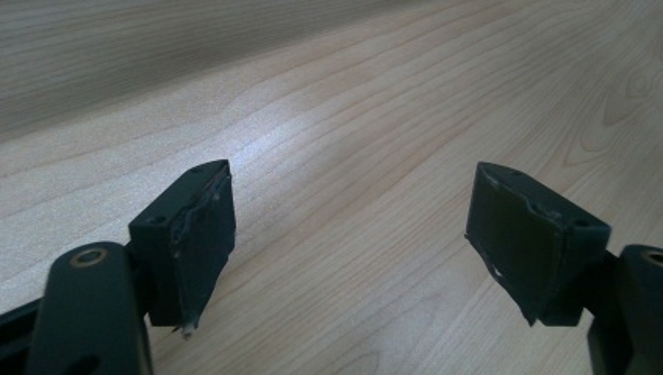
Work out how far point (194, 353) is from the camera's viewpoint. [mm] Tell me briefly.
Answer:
I'd say 116 millimetres.
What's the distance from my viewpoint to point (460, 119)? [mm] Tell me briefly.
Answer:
Maybe 200 millimetres.
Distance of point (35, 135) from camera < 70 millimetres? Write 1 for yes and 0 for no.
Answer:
0
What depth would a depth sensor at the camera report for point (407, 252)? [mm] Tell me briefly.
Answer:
Around 159 millimetres.
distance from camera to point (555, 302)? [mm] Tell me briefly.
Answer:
Approximately 75 millimetres.
